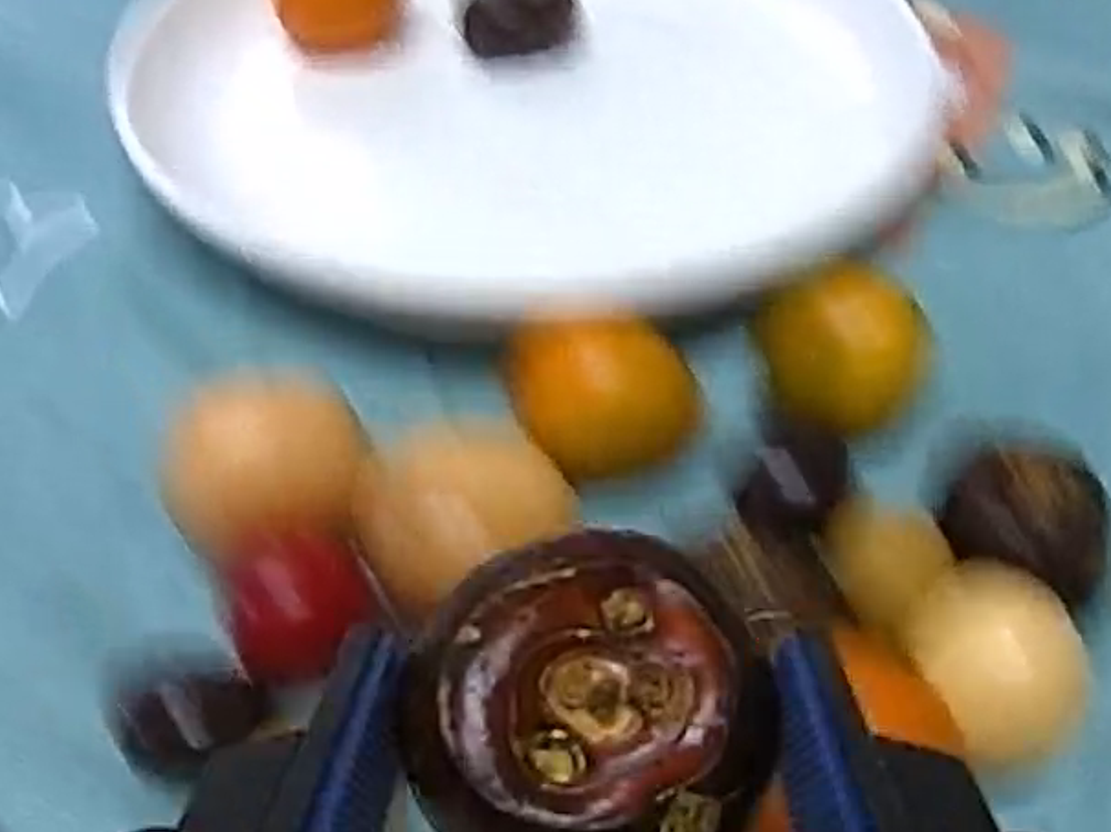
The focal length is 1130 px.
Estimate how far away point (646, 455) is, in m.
0.249
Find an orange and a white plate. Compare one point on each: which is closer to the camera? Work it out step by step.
Orange: at (607, 396), depth ≈ 24.2 cm
White plate: at (750, 98), depth ≈ 36.1 cm
Comparison: 24.2 < 36.1
Answer: orange
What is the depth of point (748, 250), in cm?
26.5
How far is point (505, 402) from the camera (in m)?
0.273
